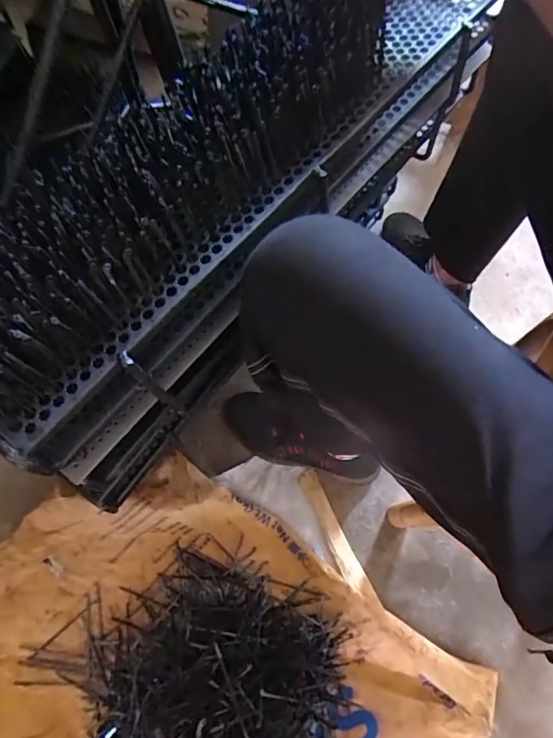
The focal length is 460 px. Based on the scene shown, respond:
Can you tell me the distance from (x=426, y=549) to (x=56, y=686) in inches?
21.65

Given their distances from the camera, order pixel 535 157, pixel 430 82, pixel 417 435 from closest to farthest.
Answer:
1. pixel 417 435
2. pixel 430 82
3. pixel 535 157

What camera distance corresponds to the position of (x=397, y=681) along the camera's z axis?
0.59 m

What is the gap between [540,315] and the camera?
0.80 meters

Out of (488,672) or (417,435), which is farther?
(488,672)

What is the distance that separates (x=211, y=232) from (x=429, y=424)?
0.704ft

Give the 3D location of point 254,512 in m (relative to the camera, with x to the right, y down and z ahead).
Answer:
(-0.029, 0.209, 0.658)

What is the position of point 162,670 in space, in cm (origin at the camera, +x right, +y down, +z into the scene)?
(-14.2, 38.4, 57.2)

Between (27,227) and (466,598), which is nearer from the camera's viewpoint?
(27,227)

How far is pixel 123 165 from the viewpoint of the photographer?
326mm

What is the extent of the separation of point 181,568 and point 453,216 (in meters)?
0.65

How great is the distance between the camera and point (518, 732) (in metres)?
0.59

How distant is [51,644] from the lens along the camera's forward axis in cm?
63.1

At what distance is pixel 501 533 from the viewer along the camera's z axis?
0.902 ft

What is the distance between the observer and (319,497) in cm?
69.7

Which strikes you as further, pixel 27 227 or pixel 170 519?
pixel 170 519

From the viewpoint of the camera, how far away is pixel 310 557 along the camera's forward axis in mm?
650

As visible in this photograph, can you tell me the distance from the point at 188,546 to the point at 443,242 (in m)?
0.60

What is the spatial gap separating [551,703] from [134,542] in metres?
0.63

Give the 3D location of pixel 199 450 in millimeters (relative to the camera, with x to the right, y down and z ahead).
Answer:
(-120, 133, 736)

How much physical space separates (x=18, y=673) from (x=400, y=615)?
0.53 m

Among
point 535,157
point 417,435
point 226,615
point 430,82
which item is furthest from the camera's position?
point 226,615

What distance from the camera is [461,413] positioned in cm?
31.0
